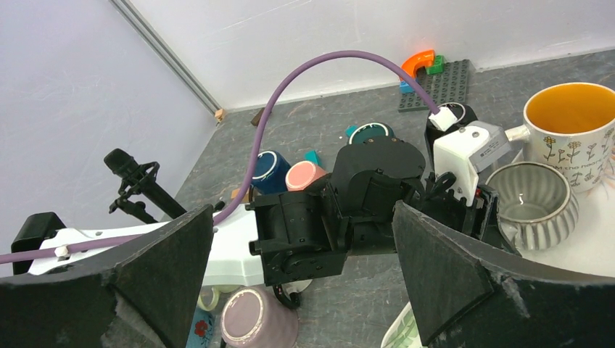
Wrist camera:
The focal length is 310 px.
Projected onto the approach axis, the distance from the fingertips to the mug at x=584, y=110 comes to 21.6 centimetres.
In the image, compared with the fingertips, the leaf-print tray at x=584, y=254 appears lower.
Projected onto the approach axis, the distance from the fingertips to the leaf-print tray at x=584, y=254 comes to 7.8 centimetres.
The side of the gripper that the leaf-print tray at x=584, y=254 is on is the right.
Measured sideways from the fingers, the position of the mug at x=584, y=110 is 33.8 centimetres right.
